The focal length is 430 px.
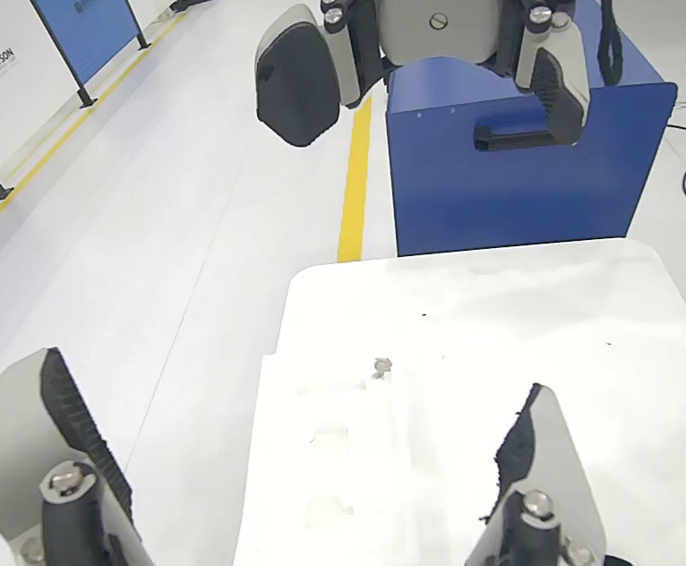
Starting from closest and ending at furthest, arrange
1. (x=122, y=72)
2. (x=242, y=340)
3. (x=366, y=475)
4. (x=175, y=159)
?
(x=366, y=475), (x=242, y=340), (x=175, y=159), (x=122, y=72)

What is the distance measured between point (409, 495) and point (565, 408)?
0.24 m

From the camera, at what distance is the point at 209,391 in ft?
4.50

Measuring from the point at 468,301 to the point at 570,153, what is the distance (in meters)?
0.27

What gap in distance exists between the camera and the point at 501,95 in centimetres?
70.9

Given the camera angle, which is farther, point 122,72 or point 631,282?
point 122,72

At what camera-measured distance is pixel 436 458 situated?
0.51 m

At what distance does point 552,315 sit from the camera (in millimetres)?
655

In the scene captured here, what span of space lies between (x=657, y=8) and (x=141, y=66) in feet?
13.92

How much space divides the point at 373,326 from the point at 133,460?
998mm

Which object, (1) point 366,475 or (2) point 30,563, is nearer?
(2) point 30,563

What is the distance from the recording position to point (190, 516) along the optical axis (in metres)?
1.06

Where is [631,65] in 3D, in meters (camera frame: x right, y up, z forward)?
(0.430, 0.322, 0.711)

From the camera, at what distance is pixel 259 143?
8.598 feet

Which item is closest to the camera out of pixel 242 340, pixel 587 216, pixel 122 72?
pixel 587 216

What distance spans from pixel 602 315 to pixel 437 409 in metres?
0.28

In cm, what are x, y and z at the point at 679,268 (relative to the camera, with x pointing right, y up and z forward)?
(111.0, 5.0, 148.9)

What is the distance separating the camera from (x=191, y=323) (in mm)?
1625

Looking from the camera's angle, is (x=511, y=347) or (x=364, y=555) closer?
(x=364, y=555)

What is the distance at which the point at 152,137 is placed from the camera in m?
3.04

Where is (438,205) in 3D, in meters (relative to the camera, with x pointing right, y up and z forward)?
(0.168, 0.135, 0.813)

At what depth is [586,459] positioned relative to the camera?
48.6cm

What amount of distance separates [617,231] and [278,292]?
3.734ft
